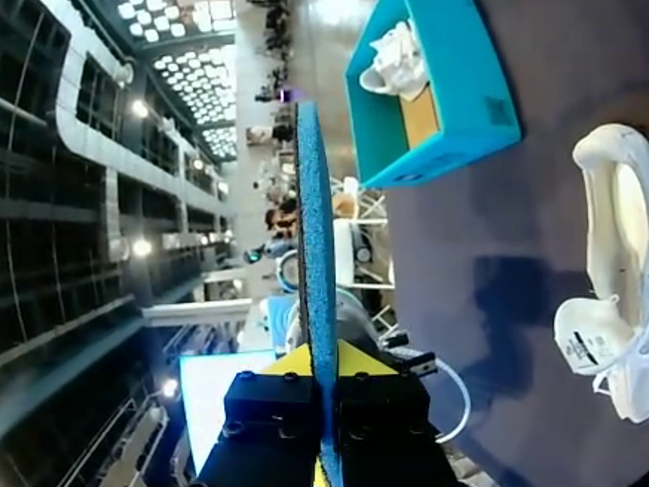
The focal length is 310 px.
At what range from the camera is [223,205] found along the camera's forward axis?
745.7cm

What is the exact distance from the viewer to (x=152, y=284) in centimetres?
657.0

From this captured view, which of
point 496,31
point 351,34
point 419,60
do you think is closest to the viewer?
point 496,31

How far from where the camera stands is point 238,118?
678.8cm

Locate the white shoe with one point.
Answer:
(628, 265)

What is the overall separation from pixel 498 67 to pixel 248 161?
23.377ft

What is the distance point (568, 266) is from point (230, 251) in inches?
299.42

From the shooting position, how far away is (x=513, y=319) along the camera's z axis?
428 mm

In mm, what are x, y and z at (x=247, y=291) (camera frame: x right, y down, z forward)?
(-1733, 1094, 6839)

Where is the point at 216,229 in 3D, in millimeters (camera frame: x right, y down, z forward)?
(-2708, -334, 7489)

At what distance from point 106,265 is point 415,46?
6697 millimetres

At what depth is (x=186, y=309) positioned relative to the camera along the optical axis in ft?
20.367

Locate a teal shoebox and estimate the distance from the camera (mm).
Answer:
(456, 86), 337 mm

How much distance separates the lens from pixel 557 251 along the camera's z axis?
327 millimetres

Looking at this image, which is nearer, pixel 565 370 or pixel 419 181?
pixel 565 370

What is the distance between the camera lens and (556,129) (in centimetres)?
29.5

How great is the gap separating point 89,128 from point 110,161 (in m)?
0.881

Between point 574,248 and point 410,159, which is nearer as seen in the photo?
point 574,248

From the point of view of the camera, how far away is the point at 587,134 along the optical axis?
247mm
